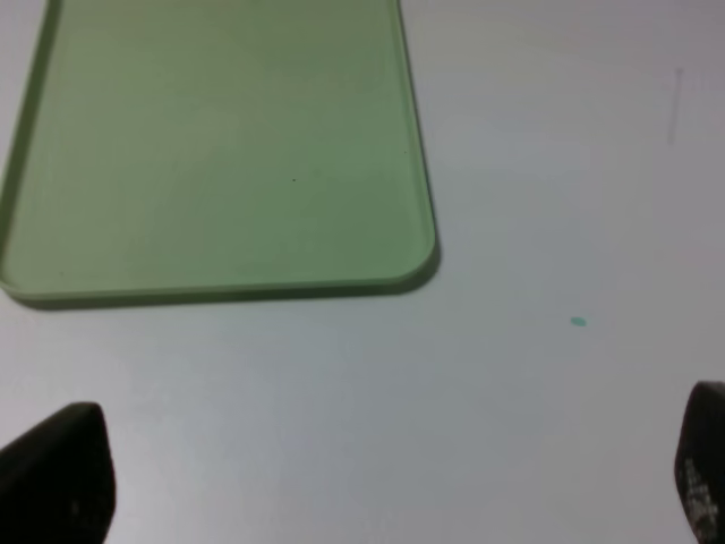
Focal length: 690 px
In this image, the depth of the light-green tray at x=227, y=147 is roughly 44.3 cm.
In this image, the depth of point x=485, y=81 is roughly 48.6 cm.
In this image, the depth of point x=351, y=253 is roughly 40.2 cm.
In this image, the depth of point x=142, y=42 is roughly 49.3 cm.
In this image, the depth of point x=181, y=102 is roughly 46.3 cm.
In this image, the depth of point x=365, y=393 is roughly 35.8 cm.
The z-distance from the camera to point x=557, y=504 is 33.1 cm.
The distance from the camera to point x=329, y=202 is 42.1 cm.
